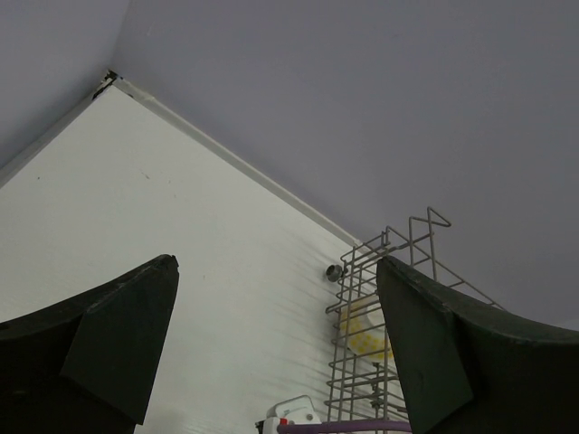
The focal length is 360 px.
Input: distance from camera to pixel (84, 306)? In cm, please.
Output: 8.9
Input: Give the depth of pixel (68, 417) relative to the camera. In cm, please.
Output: 7.8
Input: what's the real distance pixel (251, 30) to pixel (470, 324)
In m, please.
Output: 0.567
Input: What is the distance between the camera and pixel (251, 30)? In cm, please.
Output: 53.6
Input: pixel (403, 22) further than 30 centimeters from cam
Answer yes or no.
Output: yes
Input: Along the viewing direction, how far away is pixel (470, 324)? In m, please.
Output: 0.075
